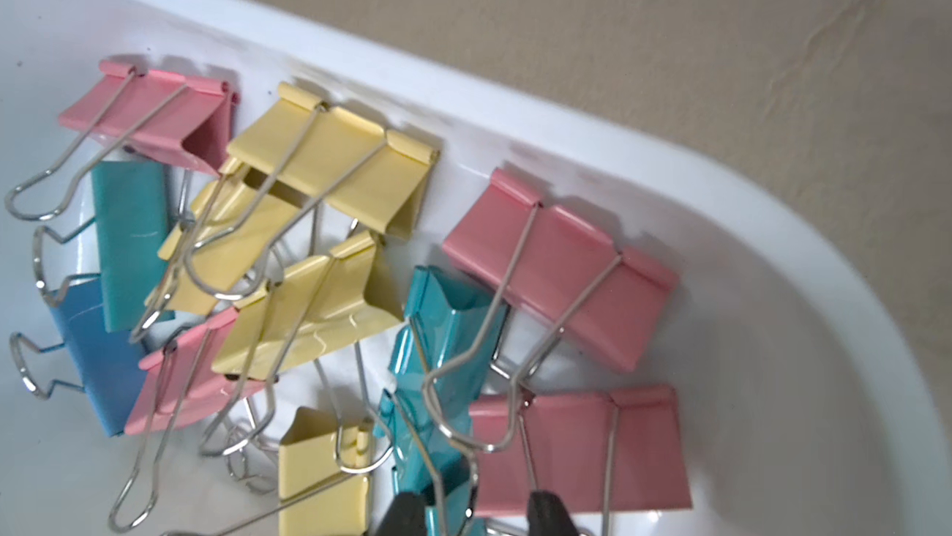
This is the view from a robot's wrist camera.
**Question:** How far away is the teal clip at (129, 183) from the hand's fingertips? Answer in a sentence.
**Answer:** The gap between the jaw tips and the teal clip at (129, 183) is about 0.15 m.

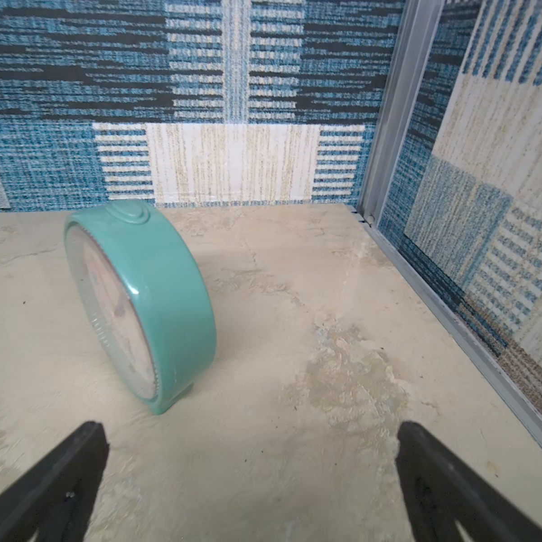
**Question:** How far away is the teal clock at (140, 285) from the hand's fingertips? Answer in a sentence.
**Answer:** The gap between the jaw tips and the teal clock at (140, 285) is about 0.09 m.

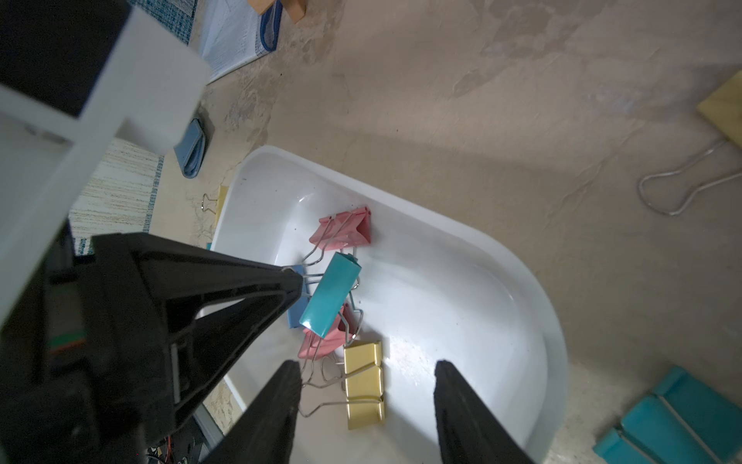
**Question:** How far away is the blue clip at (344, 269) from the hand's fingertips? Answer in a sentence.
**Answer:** The gap between the jaw tips and the blue clip at (344, 269) is about 0.09 m.

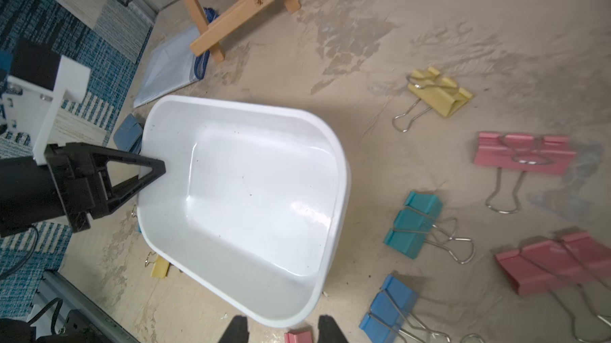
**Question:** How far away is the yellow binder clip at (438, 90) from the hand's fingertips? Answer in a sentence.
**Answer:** The gap between the jaw tips and the yellow binder clip at (438, 90) is about 0.23 m.

